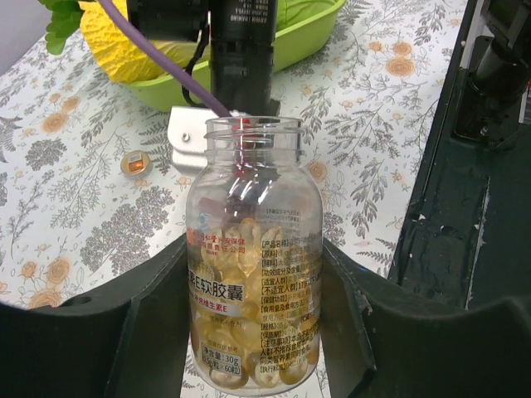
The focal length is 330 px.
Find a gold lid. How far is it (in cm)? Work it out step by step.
Position in the image: (135, 165)
Edges: (122, 172), (149, 158)
Size in pixels = √((149 - 122)² + (172 - 158)²) = 30 px
Actual size ≈ 3.9 cm
Distance from the camera = focal length × actual size / size in pixels = 330 × 3.9 / 30 = 42.9 cm
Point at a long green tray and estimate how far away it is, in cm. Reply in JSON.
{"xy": [303, 39], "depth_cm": 44.8}
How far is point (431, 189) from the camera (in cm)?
37.9
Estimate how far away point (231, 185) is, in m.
0.104
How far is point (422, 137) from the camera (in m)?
0.413
